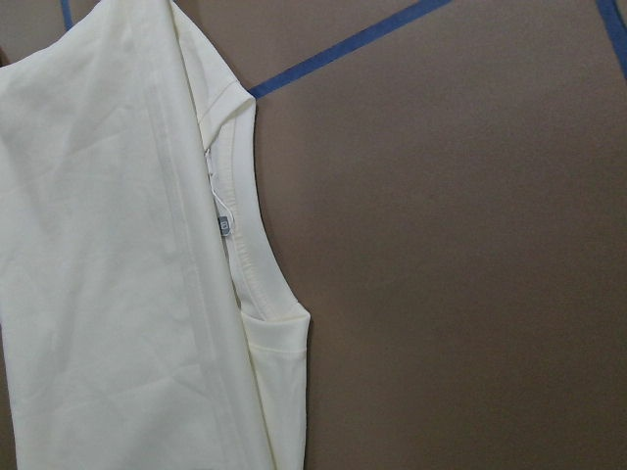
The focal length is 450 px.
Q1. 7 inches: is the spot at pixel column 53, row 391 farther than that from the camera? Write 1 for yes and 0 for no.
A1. 1

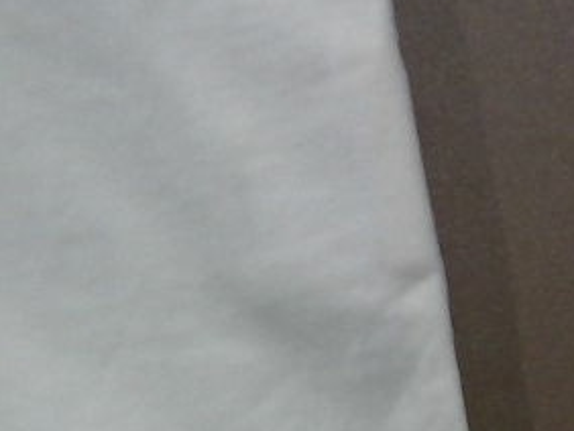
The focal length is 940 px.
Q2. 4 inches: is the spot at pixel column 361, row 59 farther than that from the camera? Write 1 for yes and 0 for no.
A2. 1

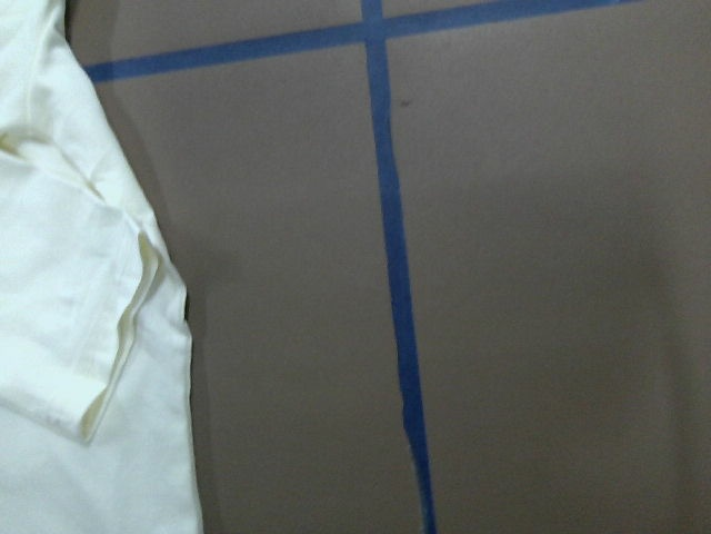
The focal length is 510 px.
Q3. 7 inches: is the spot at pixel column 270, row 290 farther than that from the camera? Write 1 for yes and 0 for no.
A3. 1

